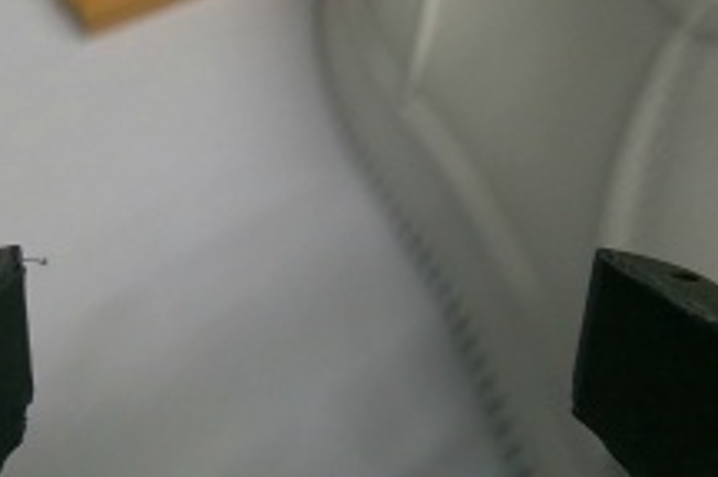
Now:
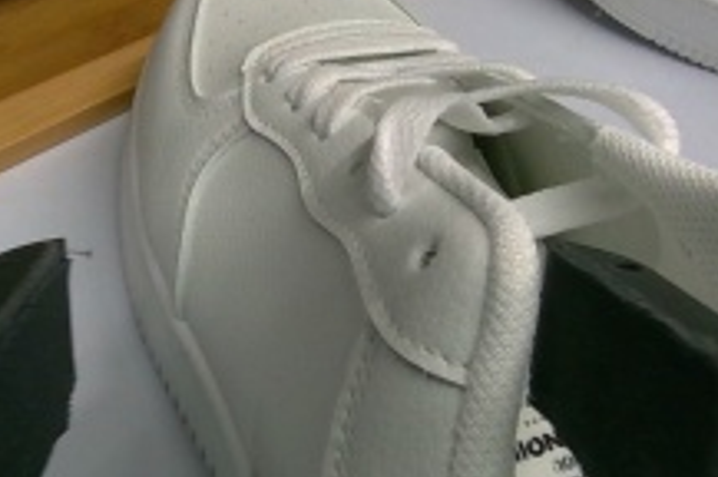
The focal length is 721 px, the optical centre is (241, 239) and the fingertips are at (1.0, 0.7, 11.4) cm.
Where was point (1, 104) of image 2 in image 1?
out of view
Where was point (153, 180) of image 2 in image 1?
out of view
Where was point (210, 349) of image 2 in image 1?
[453, 112]
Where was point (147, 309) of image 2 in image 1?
[361, 106]
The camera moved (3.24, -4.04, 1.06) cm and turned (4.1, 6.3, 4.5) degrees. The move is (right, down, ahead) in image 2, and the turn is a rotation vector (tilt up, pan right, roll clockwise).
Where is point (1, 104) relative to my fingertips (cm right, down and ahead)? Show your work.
Same point in image 1: out of view, so can't triangulate
Depth ≈ 23.8 cm
Right of the camera = (x - centre x) * depth / focal length = (1 - 241) * 23.8 / 721 = -7.9 cm
Down from the camera = (y - centre y) * depth / focal length = (104 - 239) * 23.8 / 721 = -4.5 cm
From the fingertips = (right, down, depth) - fingertips = (-7.9, -4.5, 23.8) - (1.0, 0.7, 11.4) = (-8.9, -5.2, 12.4) cm
Between the fingers? no
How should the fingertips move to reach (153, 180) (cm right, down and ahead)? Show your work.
Same point in image 1: out of view, so can't triangulate
Depth ≈ 18.6 cm
Right of the camera = (x - centre x) * depth / focal length = (153 - 241) * 18.6 / 721 = -2.3 cm
Down from the camera = (y - centre y) * depth / focal length = (180 - 239) * 18.6 / 721 = -1.5 cm
From the fingertips = (right, down, depth) - fingertips = (-2.3, -1.5, 18.6) - (1.0, 0.7, 11.4) = (-3.3, -2.2, 7.2) cm
Between the fingers? no
